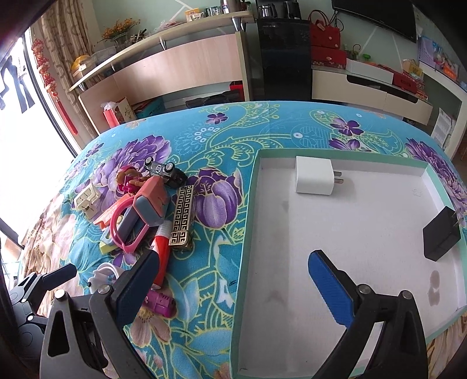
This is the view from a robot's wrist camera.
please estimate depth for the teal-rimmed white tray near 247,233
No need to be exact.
~15 cm.
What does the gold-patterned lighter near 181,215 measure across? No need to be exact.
~2 cm.
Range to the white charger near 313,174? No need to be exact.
~17 cm.
